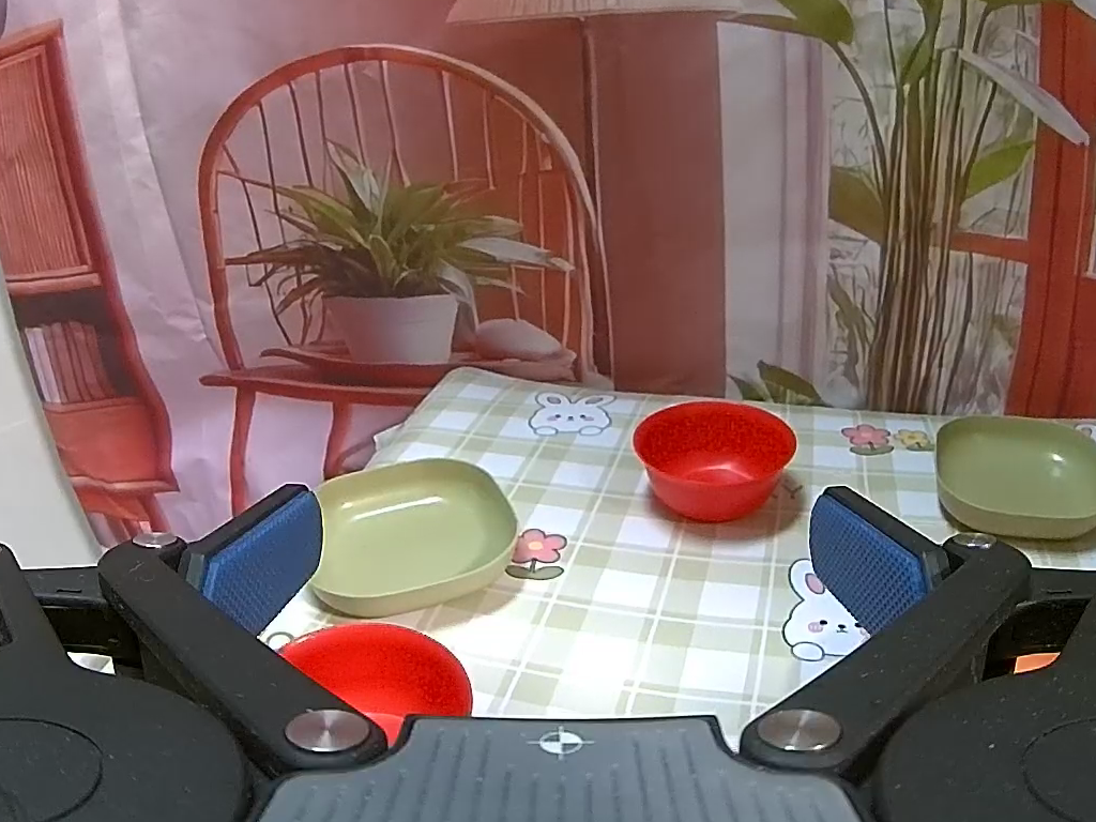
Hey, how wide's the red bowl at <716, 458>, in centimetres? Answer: Maybe 10.9 cm.
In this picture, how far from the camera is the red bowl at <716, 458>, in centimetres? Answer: The depth is 61.3 cm.
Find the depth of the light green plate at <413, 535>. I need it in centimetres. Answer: Its depth is about 55.2 cm.
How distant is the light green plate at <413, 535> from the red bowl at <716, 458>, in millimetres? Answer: The distance is about 239 mm.
